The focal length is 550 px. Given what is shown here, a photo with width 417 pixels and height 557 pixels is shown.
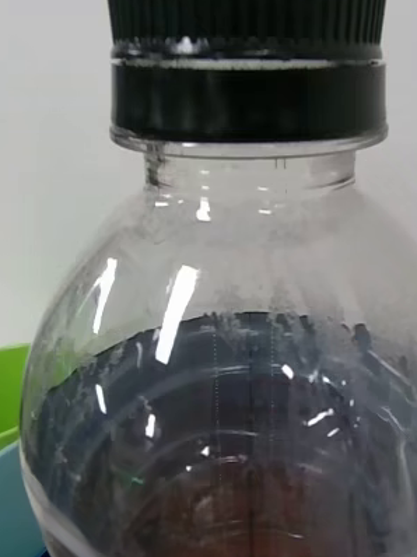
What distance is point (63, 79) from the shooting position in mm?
377

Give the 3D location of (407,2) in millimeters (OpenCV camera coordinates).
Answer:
(71, -98, 200)

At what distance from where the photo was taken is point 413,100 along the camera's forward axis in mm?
209

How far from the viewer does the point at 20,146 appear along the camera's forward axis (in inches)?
17.75

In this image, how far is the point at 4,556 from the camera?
1.143ft

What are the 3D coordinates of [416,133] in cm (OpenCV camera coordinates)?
(8.0, -5.6, 21.2)

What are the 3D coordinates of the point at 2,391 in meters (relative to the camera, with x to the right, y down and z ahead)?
(-0.197, 0.109, 0.534)

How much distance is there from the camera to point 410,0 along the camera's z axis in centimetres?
19.9

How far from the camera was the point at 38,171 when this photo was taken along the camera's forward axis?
0.446 metres

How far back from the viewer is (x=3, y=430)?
53.8 cm

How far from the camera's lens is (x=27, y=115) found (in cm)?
42.6

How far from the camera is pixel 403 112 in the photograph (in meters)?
0.214
